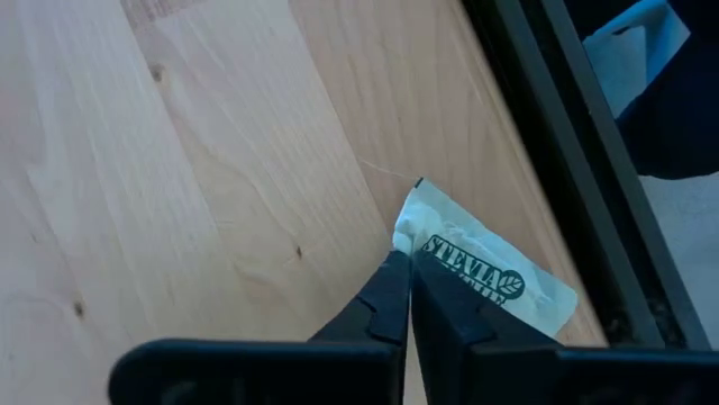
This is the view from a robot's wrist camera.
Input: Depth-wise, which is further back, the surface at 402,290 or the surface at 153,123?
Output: surface at 153,123
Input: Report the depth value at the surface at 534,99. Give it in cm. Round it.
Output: 10
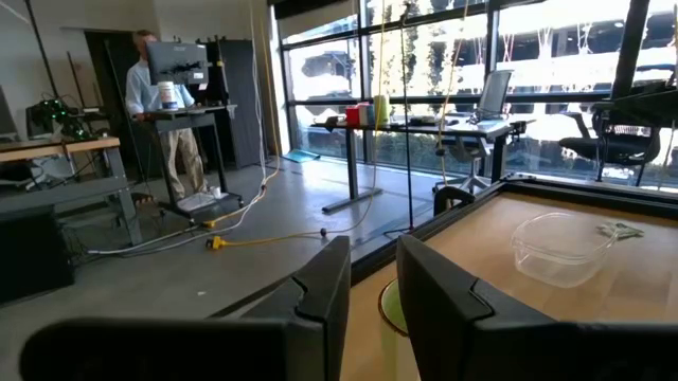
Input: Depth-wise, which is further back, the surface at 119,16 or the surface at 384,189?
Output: surface at 119,16
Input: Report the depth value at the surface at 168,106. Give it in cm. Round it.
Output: 263
